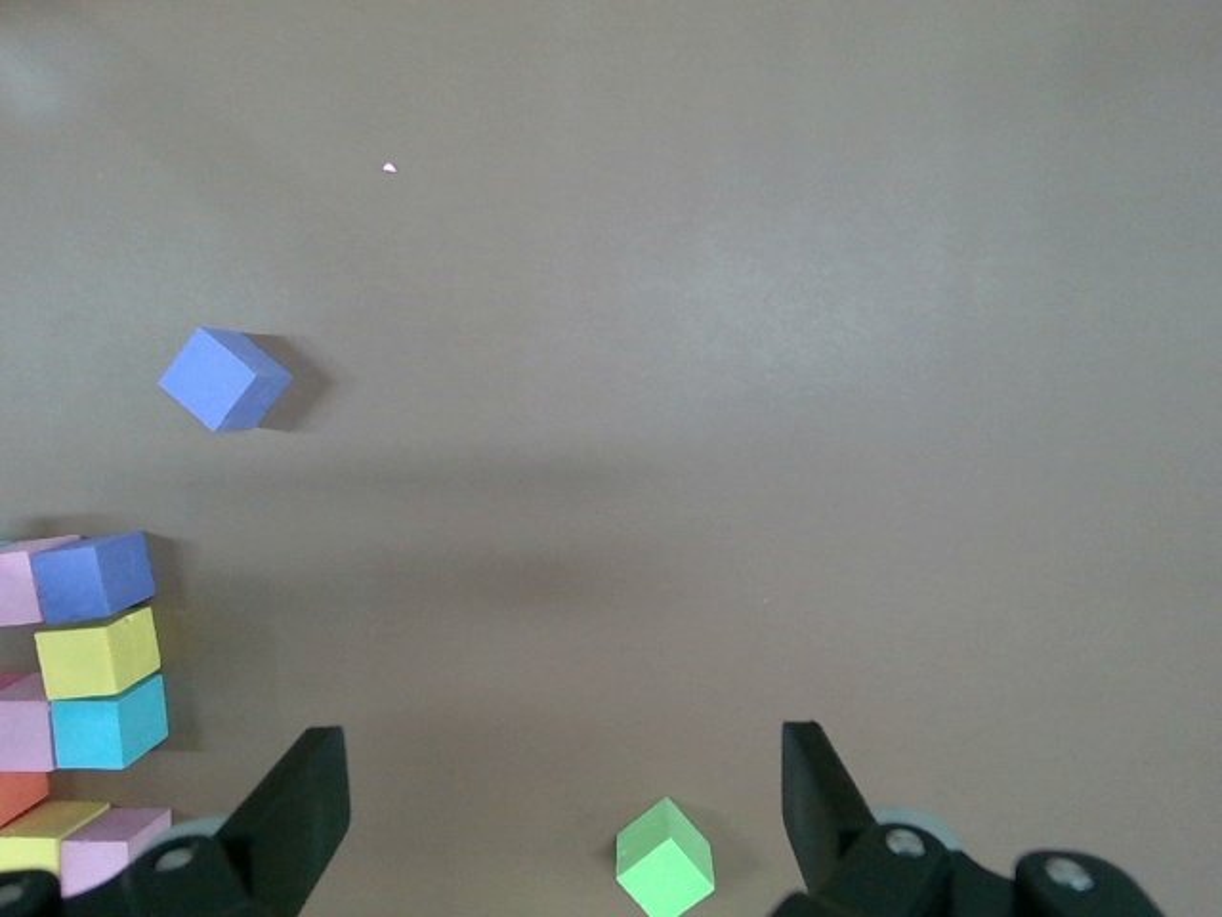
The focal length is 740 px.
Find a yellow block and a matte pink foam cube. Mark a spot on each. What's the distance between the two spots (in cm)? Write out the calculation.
Yellow block: at (90, 660), depth ≈ 61.2 cm
Matte pink foam cube: at (31, 711), depth ≈ 62.2 cm
Difference across the image ≈ 7.3 cm
Depth difference = 62.2 - 61.2 = 1.0 cm
Total distance = √(difference across the image² + depth difference²) = √(7.3² + 1.0²) = 7.4 cm
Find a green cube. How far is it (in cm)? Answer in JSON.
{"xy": [663, 858], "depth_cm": 60.8}
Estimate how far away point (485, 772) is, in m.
0.67
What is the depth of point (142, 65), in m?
0.61
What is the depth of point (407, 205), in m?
0.61
